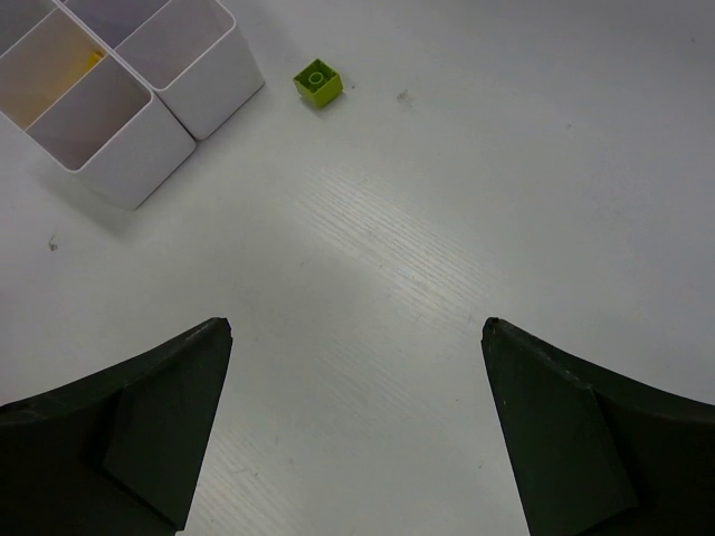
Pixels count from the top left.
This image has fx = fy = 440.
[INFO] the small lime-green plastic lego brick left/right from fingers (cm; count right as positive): -3.3
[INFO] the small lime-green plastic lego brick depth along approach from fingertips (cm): 29.9
